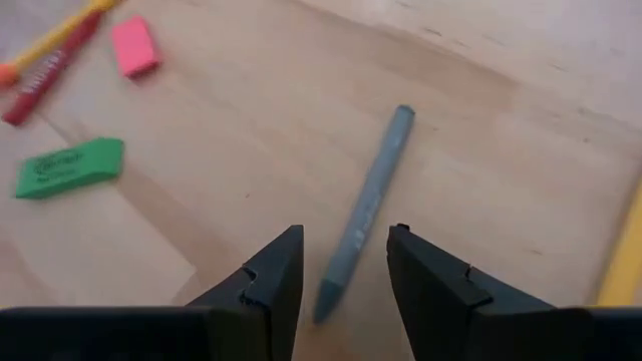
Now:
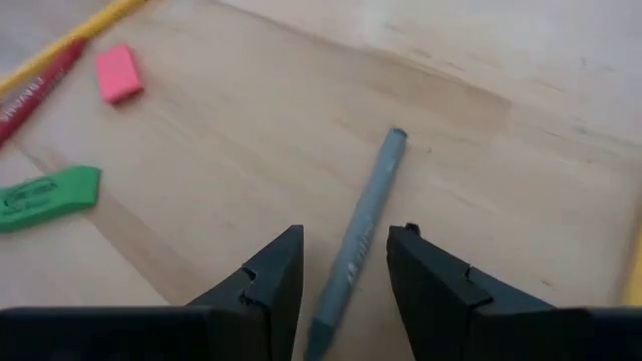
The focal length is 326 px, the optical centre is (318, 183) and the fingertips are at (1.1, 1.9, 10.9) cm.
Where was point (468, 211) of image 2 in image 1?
[470, 186]
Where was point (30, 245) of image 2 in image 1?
[61, 210]
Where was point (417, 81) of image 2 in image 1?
[427, 60]
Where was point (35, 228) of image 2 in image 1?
[64, 195]
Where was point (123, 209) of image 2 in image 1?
[147, 179]
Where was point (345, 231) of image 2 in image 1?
[354, 201]
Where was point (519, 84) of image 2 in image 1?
[526, 65]
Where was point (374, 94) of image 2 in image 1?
[384, 72]
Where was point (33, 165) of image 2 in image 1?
[59, 137]
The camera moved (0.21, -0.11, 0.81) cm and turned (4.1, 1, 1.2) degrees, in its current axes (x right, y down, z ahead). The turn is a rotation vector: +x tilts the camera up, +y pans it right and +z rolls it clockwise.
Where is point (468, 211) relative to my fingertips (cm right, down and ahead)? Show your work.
Same point in image 1: (470, 186)
Lens distortion: small
Without the rotation = (470, 186) rotated by (-4.1, -1, -1.2) degrees = (464, 206)
Shift in y = 206 - 211 = -5 px, too small to triangulate
Depth by eye ~ 10.9 cm
Right of the camera = (x - centre x) * depth / focal length = (468 - 318) * 10.9 / 326 = 5.0 cm
Down from the camera = (y - centre y) * depth / focal length = (211 - 183) * 10.9 / 326 = 0.9 cm
From the fingertips = (right, down, depth) - fingertips = (5.0, 0.9, 10.9) - (1.1, 1.9, 10.9) = (3.9, -1.0, 0.0) cm
Would the fingertips close on that exact spot? maybe
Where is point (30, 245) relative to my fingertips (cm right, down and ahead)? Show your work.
Same point in image 1: (61, 210)
Lens distortion: small
Without the rotation = (61, 210) rotated by (-4.1, -1, -1.2) degrees = (50, 240)
Shift in x = 50 - 30 = 20 px
Pixels from centre = 50 - 318 = -268 px
Depth = (focal length * move right - pixels from centre * move ahead) / shift = (326 * 0.21 - (-268) * 0.81) / 20 = (68.46 - (-217.08)) / 20 = 285.54 / 20 = 14.3 cm
Right of the camera ~ -12.8 cm
Down from the camera ~ 2.8 cm
From the fingertips = (right, down, depth) - fingertips = (-12.8, 2.8, 14.3) - (1.1, 1.9, 10.9) = (-13.9, 0.9, 3.4) cm
Would the fingertips close on that exact spot? no
